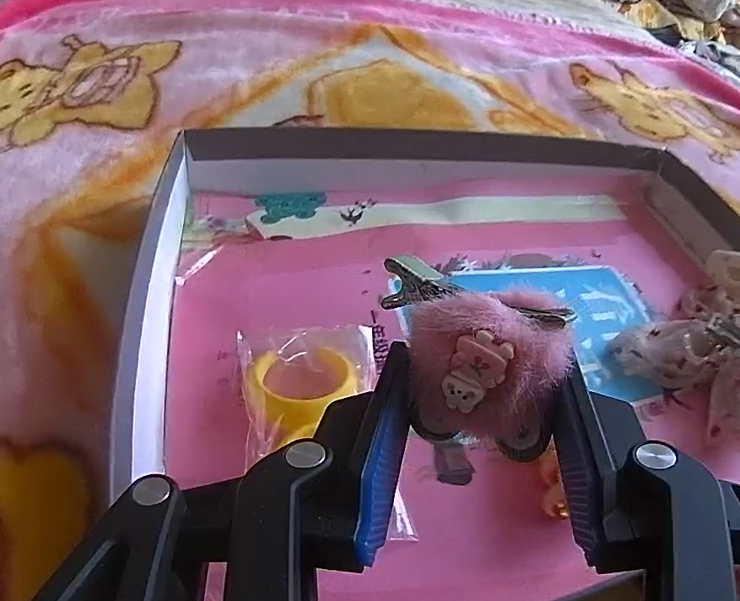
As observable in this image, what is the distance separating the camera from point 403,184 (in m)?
0.276

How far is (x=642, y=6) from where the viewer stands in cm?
123.3

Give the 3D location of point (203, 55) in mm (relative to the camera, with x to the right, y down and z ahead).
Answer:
(-150, -199, 390)

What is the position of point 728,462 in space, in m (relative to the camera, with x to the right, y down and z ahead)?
(0.142, 0.073, 0.168)

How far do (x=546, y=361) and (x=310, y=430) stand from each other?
0.283ft

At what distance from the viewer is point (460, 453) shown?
6.78 inches

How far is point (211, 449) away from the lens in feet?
0.542

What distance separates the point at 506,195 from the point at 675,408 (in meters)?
0.155

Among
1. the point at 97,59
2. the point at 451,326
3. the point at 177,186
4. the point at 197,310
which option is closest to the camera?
the point at 451,326

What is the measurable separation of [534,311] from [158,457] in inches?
4.99

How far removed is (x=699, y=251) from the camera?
0.270 m

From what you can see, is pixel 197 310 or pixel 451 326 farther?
pixel 197 310

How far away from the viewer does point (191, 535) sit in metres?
0.073

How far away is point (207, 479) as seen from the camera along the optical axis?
15.7cm

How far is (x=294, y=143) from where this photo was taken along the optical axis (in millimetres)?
255

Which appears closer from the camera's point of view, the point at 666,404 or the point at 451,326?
the point at 451,326

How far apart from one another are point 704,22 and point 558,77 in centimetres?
138.0

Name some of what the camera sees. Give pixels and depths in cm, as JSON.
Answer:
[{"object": "shallow grey-walled tray", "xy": [143, 287], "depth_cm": 17.2}, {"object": "floral bow", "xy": [722, 364], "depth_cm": 18.0}, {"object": "fluffy pink hair clip", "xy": [490, 351], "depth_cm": 9.5}]
